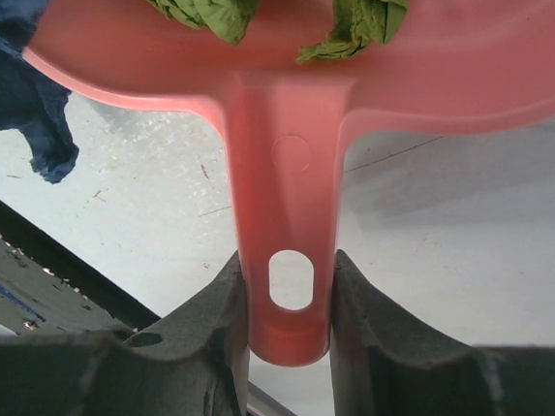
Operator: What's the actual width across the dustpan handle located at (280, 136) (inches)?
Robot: approximately 1 inch
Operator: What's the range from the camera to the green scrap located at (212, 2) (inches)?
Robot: approximately 3 inches
